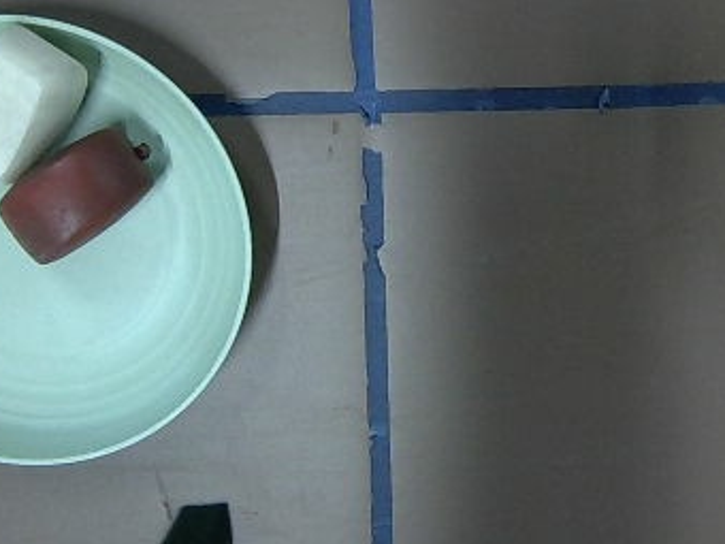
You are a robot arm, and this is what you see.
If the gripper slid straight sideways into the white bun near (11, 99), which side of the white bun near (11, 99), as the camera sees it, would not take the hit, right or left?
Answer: Left
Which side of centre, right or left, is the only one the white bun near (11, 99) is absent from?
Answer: Right
